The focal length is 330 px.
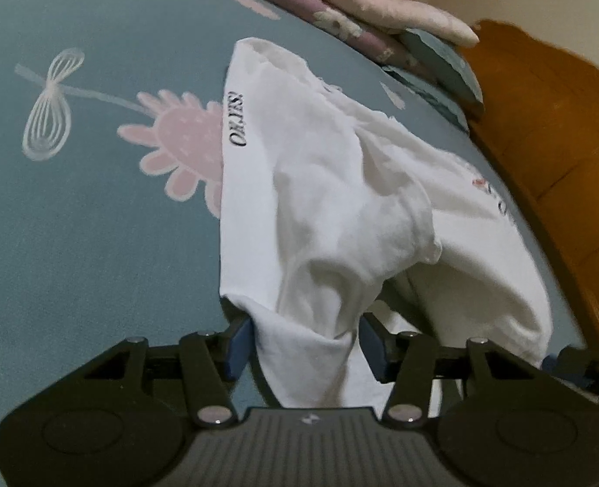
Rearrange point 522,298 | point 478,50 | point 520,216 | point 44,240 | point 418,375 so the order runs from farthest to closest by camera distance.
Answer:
point 478,50
point 520,216
point 522,298
point 44,240
point 418,375

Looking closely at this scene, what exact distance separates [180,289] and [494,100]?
4.446 feet

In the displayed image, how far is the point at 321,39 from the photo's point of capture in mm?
710

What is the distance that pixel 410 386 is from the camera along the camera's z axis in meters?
0.070

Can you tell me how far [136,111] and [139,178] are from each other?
7.0 centimetres

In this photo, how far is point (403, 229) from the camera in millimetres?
145

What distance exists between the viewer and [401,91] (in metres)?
0.820

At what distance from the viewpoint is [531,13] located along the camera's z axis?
105.5 cm

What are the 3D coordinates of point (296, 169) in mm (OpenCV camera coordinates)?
(-2, -49, 212)

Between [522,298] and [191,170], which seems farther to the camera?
[191,170]

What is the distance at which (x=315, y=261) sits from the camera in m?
0.157

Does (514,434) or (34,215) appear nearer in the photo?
(514,434)

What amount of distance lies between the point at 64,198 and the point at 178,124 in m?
0.110

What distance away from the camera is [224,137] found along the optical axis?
0.770 feet

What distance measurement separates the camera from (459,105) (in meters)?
1.068

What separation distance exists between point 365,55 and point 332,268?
3.381 feet

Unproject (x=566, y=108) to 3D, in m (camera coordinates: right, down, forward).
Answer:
(0.917, -0.466, 0.763)

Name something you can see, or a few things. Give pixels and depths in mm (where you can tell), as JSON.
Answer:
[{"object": "shirt", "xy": [357, 193]}, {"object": "bed", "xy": [74, 254], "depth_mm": 128}]
